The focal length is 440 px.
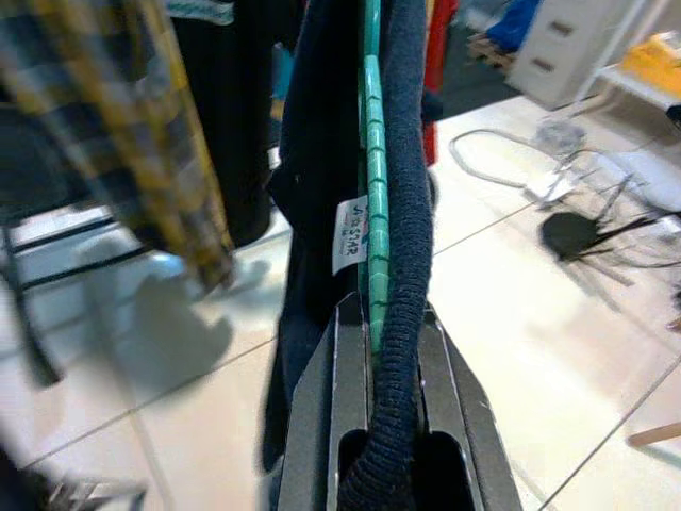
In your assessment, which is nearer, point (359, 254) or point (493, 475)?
point (493, 475)

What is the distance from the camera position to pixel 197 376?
35.37 inches

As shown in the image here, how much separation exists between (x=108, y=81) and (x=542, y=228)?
1206mm

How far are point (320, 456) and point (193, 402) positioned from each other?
0.90m

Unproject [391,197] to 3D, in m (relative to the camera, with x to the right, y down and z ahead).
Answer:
(0.010, -0.012, 0.088)

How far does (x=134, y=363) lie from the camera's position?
89.8cm

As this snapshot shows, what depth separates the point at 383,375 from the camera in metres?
0.07

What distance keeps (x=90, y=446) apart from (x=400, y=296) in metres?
0.93

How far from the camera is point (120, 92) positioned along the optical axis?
0.49 meters

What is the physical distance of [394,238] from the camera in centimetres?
8.2

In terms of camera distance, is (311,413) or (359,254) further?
(359,254)

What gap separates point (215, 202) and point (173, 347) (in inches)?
15.37

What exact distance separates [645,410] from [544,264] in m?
0.42

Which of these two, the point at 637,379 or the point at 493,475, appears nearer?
the point at 493,475

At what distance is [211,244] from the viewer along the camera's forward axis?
752mm

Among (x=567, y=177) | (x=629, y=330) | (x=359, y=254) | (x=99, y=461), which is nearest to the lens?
(x=359, y=254)

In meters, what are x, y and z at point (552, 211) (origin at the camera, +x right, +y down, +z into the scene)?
(0.670, -0.140, 1.380)

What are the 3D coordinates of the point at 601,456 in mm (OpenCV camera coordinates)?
(530, 412, 882)

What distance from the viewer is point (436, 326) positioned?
0.263ft

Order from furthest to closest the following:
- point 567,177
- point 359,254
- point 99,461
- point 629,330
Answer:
1. point 567,177
2. point 629,330
3. point 99,461
4. point 359,254

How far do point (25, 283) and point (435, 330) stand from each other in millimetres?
1160

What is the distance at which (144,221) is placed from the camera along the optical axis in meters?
0.68

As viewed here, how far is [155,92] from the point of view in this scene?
50.8 centimetres
